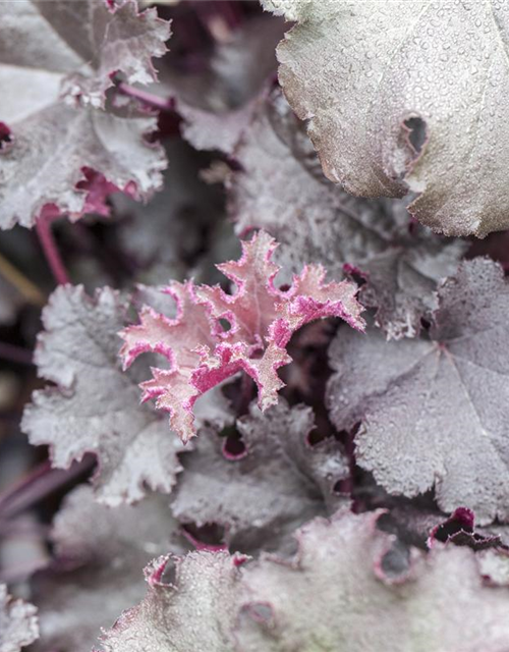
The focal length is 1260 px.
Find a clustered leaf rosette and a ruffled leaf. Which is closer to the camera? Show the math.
Clustered leaf rosette: at (239, 335), depth ≈ 23.2 cm
Ruffled leaf: at (335, 222), depth ≈ 25.7 cm
Depths: 23.2 < 25.7
Closer: clustered leaf rosette
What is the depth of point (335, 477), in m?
0.242
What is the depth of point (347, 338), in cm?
24.7
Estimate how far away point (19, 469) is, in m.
0.320
